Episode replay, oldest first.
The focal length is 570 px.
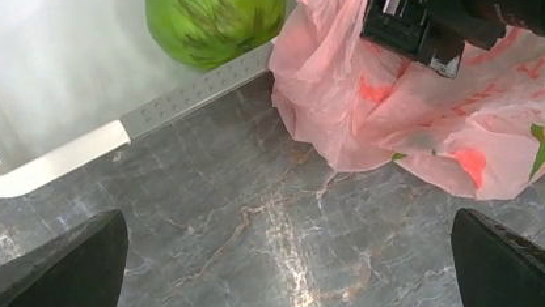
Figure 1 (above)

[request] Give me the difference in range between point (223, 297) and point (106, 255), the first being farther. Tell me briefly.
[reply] 19.8 centimetres behind.
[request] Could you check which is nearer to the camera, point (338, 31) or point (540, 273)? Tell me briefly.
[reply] Point (540, 273) is closest.
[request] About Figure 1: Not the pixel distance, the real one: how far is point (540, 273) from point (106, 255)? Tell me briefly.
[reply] 9.3 centimetres
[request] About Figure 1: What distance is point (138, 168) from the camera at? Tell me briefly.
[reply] Depth: 32.8 centimetres.
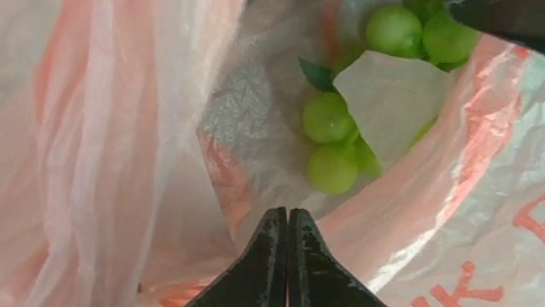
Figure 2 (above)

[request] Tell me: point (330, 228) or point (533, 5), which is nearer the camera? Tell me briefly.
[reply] Point (533, 5) is nearer.
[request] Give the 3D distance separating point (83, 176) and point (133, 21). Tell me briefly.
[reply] Close to 4.3 centimetres.
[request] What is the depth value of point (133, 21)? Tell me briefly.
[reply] Approximately 15.3 centimetres.
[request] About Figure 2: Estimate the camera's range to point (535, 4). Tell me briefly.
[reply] Around 12.4 centimetres.
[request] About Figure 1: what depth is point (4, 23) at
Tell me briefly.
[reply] The depth is 31.5 centimetres.
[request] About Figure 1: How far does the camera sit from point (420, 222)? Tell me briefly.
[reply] Approximately 37.0 centimetres.
